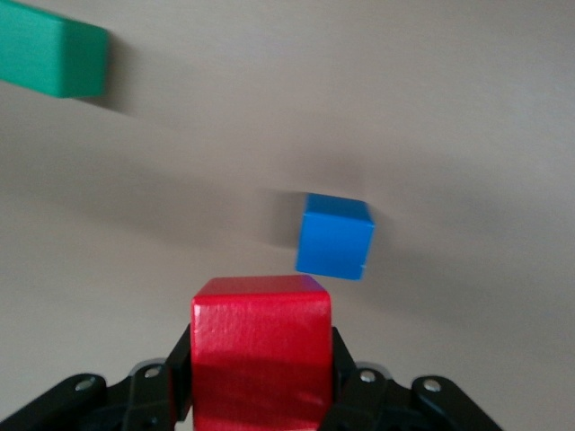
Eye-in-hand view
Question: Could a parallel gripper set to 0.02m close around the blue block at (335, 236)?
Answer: No

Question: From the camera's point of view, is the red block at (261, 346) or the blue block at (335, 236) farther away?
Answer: The blue block

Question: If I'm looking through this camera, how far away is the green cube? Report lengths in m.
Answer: 0.211m

